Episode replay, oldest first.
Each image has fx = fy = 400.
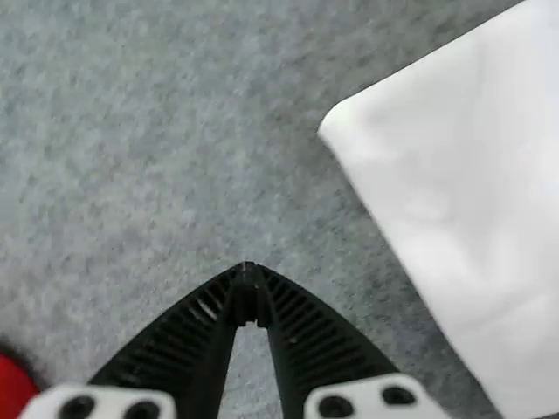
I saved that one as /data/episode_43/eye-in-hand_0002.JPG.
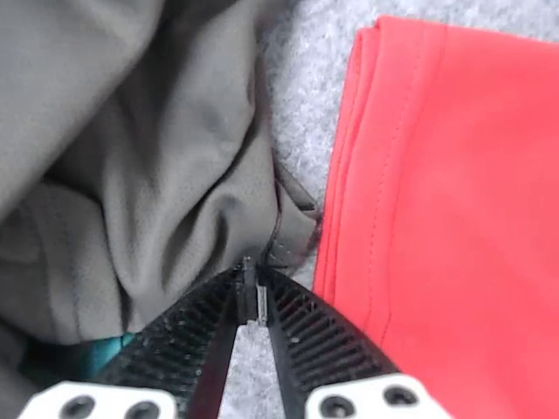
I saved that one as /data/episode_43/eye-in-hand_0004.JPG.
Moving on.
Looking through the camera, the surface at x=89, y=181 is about 10.9 cm away.
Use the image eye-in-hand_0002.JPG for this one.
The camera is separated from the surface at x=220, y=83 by 18.5 cm.
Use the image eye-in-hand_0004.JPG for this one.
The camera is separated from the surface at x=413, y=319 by 12.8 cm.
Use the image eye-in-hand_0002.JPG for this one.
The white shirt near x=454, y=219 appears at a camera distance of 17.6 cm.
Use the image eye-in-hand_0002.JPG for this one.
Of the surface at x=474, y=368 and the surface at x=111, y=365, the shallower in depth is the surface at x=111, y=365.
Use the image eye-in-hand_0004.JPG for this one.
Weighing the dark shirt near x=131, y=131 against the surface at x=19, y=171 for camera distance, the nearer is the surface at x=19, y=171.
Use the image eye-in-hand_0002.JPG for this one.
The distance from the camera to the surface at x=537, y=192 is 17.3 cm.
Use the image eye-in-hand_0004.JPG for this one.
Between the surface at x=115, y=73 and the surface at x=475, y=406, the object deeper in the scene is the surface at x=475, y=406.
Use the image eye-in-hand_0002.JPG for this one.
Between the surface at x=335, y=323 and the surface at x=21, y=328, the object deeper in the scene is the surface at x=21, y=328.
